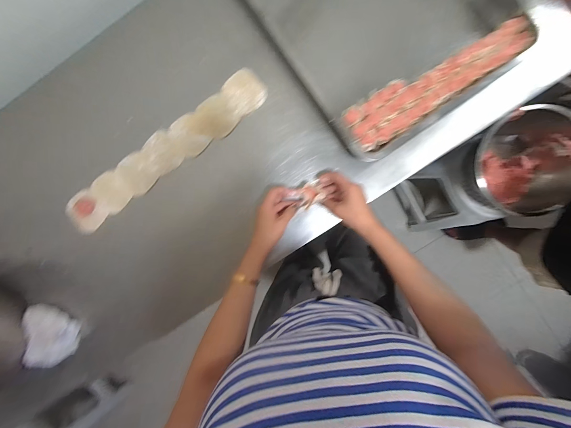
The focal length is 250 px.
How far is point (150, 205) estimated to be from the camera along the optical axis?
21.67 inches

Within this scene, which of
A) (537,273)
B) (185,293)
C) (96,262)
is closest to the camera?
(96,262)

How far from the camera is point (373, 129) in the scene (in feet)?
1.516

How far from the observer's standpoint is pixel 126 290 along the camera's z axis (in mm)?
579

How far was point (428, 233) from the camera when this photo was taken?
1.206m

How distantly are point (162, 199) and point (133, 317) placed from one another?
0.296m

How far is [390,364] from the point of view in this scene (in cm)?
20.9

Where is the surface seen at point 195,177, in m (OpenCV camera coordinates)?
(-0.203, -0.083, 0.558)

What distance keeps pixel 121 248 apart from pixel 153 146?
0.790 feet

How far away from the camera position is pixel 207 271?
67.5 centimetres

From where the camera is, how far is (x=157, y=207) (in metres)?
0.563

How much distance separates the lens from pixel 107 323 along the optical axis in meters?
0.565

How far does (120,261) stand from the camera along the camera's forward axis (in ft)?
1.842

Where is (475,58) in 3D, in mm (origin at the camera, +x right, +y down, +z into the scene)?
(342, -280, 445)

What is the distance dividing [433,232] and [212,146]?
1.124m

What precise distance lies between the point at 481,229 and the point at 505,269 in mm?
262

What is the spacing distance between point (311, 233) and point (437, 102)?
338 mm

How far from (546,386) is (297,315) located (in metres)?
1.658

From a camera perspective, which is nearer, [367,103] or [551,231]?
[367,103]

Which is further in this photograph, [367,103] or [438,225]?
[438,225]

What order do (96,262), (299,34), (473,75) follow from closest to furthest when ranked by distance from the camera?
(473,75)
(96,262)
(299,34)

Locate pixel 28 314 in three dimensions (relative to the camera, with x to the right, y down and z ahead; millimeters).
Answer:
(-532, 209, 512)

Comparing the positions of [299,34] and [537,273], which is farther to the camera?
[537,273]
